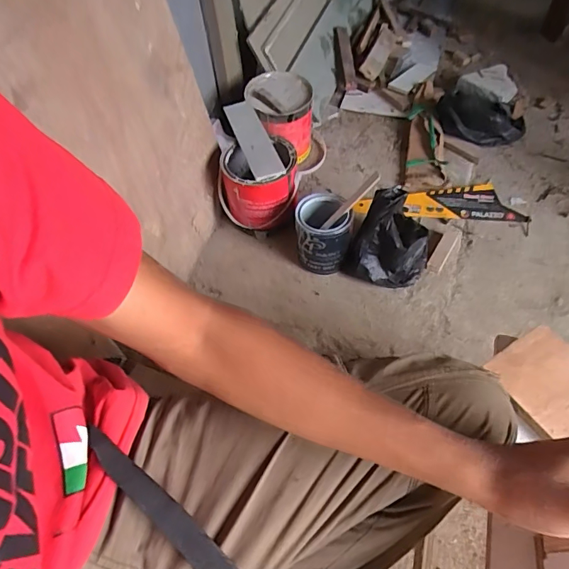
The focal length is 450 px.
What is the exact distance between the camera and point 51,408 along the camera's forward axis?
1.201 ft

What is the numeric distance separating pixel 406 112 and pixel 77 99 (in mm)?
833

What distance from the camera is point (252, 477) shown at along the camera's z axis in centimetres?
41.2

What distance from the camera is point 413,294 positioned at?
0.869 meters

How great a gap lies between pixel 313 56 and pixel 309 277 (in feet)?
2.106

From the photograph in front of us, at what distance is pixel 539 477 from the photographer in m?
0.303

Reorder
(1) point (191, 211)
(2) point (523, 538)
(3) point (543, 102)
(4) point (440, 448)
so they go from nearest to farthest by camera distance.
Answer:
(4) point (440, 448) → (2) point (523, 538) → (1) point (191, 211) → (3) point (543, 102)

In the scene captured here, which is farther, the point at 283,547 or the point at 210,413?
the point at 210,413

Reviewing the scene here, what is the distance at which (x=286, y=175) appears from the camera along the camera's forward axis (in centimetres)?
85.9

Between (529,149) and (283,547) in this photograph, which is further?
(529,149)

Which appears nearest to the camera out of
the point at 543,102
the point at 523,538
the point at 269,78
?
the point at 523,538

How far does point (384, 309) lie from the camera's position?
0.856 meters

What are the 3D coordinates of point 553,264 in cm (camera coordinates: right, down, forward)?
(53.2, -4.0, 89.9)

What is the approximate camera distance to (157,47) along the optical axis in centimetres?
70.8

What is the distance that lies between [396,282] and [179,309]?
59.4 cm

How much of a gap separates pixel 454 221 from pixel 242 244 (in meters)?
0.455

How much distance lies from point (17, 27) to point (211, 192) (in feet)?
1.569

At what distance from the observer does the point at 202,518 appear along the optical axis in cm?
39.8

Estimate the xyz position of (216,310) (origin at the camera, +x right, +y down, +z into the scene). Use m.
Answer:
(-0.056, 0.022, 0.375)

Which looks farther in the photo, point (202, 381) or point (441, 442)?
point (202, 381)

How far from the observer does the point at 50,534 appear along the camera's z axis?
0.324 metres

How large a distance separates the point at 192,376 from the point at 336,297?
0.531 meters

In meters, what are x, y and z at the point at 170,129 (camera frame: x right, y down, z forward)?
(-0.199, -0.269, 0.793)
